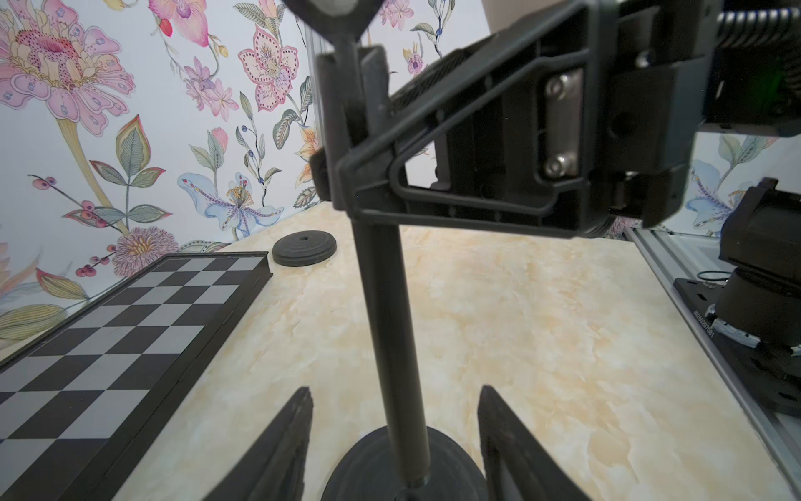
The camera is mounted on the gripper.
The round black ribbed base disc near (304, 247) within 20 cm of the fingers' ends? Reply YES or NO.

NO

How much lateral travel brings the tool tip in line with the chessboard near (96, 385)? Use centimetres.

left: 24.0 cm

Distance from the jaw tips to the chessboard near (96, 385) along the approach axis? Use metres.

0.090 m

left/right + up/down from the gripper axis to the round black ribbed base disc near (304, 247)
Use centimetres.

left: 15.7 cm; down: 13.5 cm

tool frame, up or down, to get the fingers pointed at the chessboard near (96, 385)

down

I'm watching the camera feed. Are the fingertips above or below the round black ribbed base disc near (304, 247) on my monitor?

below

